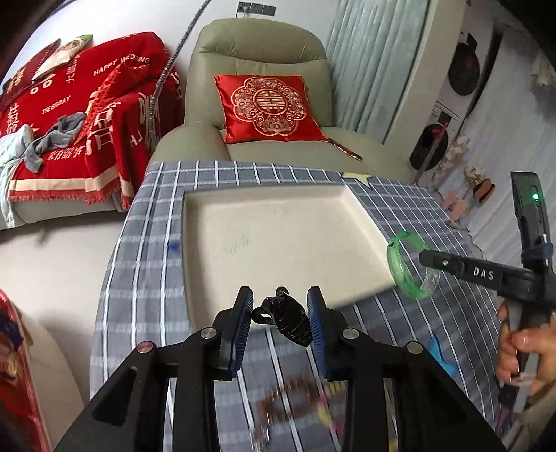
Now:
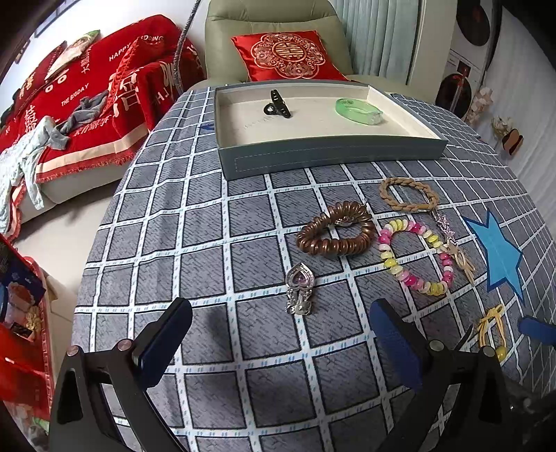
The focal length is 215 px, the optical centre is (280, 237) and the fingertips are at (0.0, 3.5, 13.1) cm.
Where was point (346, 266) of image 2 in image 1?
[292, 423]
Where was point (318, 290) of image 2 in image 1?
[271, 439]
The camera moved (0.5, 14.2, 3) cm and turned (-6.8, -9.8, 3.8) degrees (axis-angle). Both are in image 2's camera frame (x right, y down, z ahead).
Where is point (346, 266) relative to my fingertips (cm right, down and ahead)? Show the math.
Same point in image 1: (292, 423)
Lens distortion: too large to triangulate
Estimated depth ~ 14.0 cm
Right of the camera ~ 4.5 cm
Down from the camera ~ 2.0 cm
Offset = (right, down, depth) - fingertips = (4.5, 2.0, 14.0) - (0.0, 3.5, 13.1) = (4.5, -1.5, 0.9) cm
Between the fingers? maybe
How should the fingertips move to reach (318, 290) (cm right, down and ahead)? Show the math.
Same point in image 1: (271, 439)
Lens distortion: too large to triangulate
Estimated depth ~ 13.1 cm
Right of the camera = (x - centre x) * depth / focal length = (318 - 280) * 13.1 / 215 = 2.3 cm
Down from the camera = (y - centre y) * depth / focal length = (290 - 237) * 13.1 / 215 = 3.2 cm
Offset = (right, down, depth) - fingertips = (2.3, 3.2, 13.1) - (0.0, 3.5, 13.1) = (2.3, -0.3, 0.0) cm
Between the fingers? maybe
